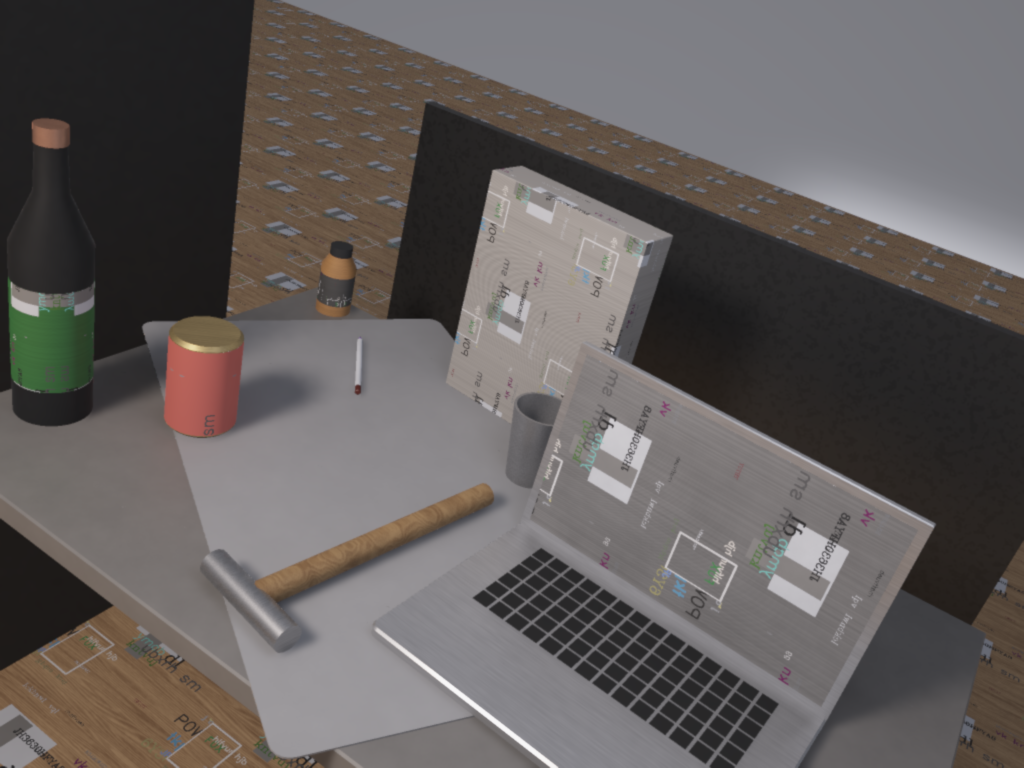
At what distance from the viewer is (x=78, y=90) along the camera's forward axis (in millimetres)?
1132

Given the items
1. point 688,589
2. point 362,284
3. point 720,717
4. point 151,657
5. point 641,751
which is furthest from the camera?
point 362,284

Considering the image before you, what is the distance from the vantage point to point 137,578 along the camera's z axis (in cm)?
81.7

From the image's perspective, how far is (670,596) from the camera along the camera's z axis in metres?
0.901

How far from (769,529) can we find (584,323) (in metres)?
0.334

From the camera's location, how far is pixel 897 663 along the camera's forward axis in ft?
3.104

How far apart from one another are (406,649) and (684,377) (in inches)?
26.80

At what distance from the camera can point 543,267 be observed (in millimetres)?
1078

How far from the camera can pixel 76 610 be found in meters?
1.531

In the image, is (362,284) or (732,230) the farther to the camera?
(362,284)

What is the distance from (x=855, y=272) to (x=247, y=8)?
87.3cm

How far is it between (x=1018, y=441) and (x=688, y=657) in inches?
21.71

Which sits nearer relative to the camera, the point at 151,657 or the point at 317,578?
the point at 317,578

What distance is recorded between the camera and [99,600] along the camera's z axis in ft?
5.146

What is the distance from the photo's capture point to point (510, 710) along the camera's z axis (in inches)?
30.14

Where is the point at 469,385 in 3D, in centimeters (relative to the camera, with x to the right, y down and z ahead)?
(-5.3, 0.2, 119.7)

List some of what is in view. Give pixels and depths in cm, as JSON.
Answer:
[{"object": "hammer", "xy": [326, 565], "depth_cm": 84.8}, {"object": "can", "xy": [203, 376], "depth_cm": 96.4}]

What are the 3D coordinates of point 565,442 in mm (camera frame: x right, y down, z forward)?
(52, 57, 934)
